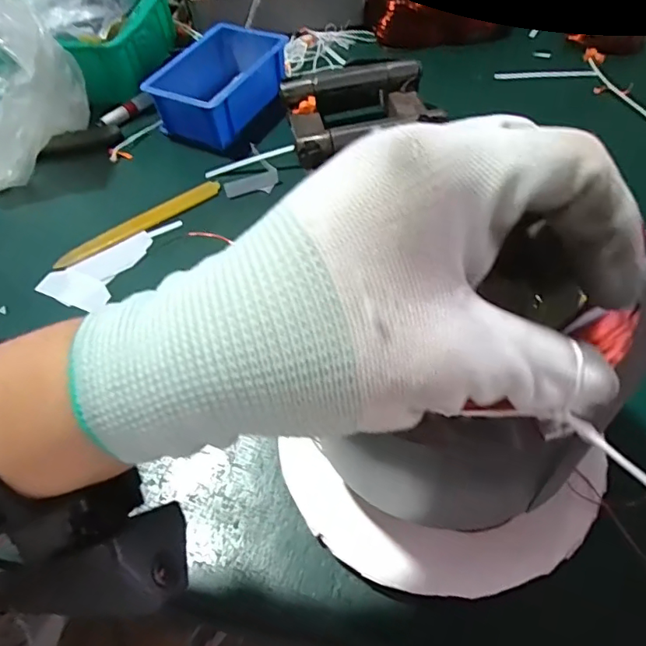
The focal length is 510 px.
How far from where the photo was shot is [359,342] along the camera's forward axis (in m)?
0.12

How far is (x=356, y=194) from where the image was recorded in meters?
0.13

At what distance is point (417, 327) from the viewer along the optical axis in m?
0.13

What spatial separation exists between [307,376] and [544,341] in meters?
0.07

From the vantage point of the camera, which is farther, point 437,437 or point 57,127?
point 57,127

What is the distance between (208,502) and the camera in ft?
1.08

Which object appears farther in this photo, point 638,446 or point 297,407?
point 638,446

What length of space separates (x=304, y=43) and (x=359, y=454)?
56.4 cm

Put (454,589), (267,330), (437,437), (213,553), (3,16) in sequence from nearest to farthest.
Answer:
(267,330) → (437,437) → (454,589) → (213,553) → (3,16)

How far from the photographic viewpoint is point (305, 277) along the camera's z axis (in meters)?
0.12

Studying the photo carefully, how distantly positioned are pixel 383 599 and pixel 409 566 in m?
0.03

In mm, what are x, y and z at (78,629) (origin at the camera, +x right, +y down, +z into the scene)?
(-273, 343, 577)

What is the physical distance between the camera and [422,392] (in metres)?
0.13

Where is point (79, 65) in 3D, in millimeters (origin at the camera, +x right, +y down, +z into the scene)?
(-254, -268, 537)

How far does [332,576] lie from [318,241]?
0.782 feet

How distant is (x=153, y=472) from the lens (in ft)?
1.11

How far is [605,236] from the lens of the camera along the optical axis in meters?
0.14

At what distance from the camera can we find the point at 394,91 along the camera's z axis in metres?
0.52

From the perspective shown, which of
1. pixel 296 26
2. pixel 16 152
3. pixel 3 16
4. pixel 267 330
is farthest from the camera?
pixel 296 26

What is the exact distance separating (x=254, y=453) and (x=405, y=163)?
264mm

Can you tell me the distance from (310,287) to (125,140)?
512mm

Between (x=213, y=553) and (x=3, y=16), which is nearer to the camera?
(x=213, y=553)

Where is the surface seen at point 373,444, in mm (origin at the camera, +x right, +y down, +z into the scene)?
(28, 68, 286)
